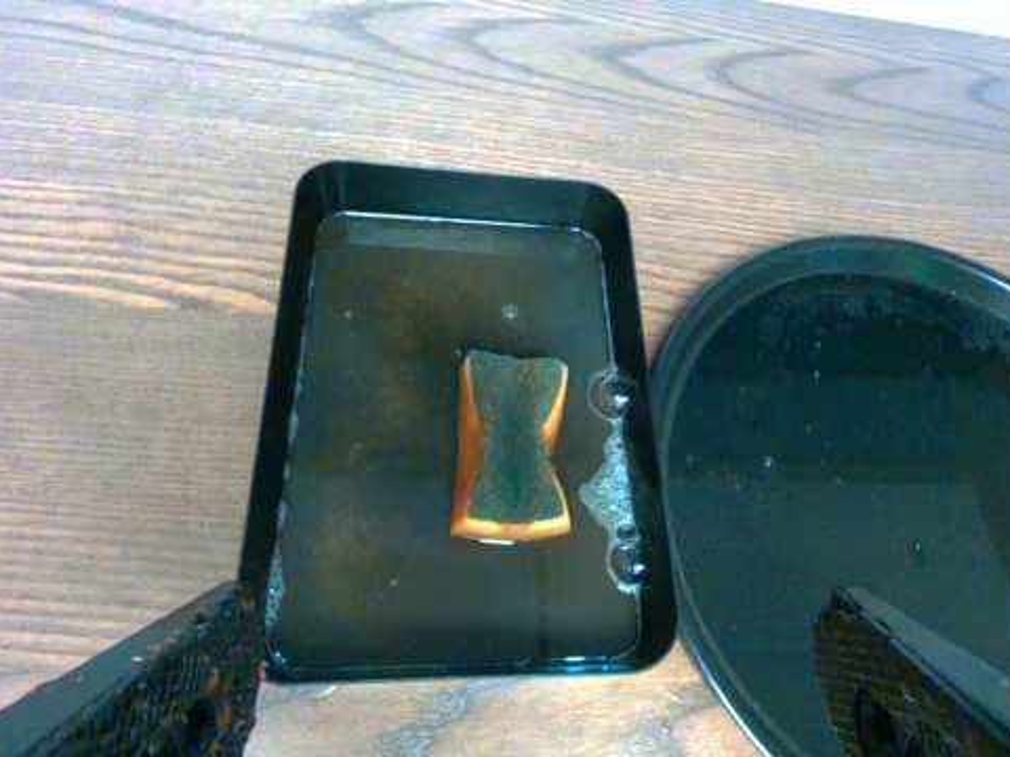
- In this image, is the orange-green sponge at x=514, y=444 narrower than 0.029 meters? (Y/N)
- N.
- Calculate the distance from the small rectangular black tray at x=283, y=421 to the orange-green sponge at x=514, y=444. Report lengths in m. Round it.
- 0.11 meters.
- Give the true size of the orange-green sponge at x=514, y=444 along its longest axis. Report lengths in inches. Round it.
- 4 inches.
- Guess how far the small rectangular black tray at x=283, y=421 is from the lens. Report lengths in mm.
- 336 millimeters.
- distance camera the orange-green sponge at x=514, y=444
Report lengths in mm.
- 332 millimeters.
